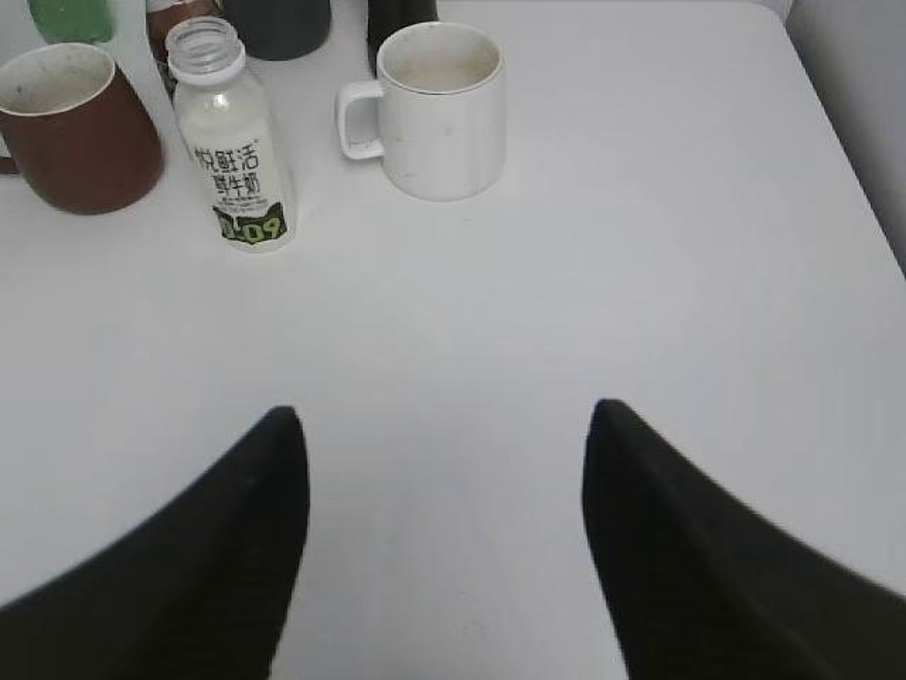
For the next grasp on the cup near [77, 128], shift left or shift right?
left
For the next grasp on the bottle near [224, 119], shift left or shift right?
left
Give the depth of the cup near [77, 128] relative to the camera. I need it in cm.
42.4 cm
How far is the bottle near [224, 119] from where the picture was taken (cm)?
37.8 cm
Which direction along the image's vertical axis must the gripper shift to point at the bottle near [224, 119]?
up
